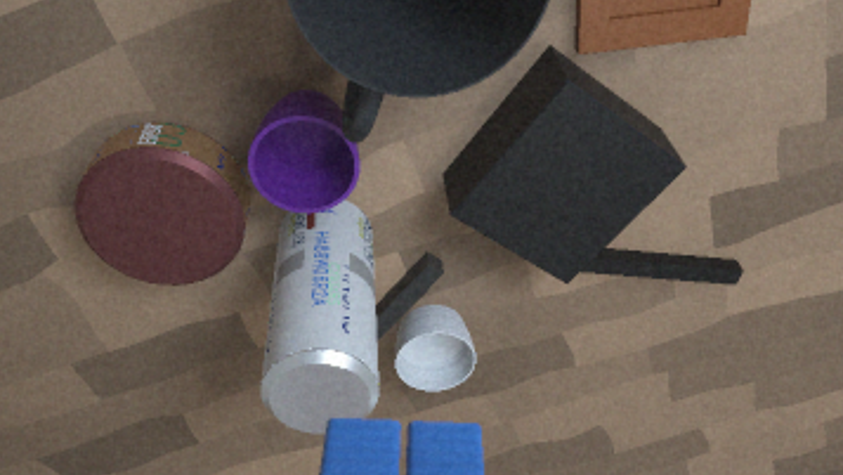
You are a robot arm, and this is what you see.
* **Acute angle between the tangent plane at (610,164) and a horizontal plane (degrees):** 0°
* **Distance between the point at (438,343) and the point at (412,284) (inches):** 2.2 in
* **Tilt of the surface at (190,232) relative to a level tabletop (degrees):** 0°
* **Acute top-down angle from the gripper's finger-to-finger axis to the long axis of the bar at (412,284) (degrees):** 54°
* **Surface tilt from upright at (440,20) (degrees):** 5°
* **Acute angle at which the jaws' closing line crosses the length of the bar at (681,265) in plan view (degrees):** 6°
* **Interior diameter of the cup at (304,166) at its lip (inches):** 1.9 in
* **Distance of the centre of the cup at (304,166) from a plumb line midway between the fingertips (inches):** 4.5 in
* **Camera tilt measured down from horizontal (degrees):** 55°
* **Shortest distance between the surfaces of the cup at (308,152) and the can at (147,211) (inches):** 0.7 in
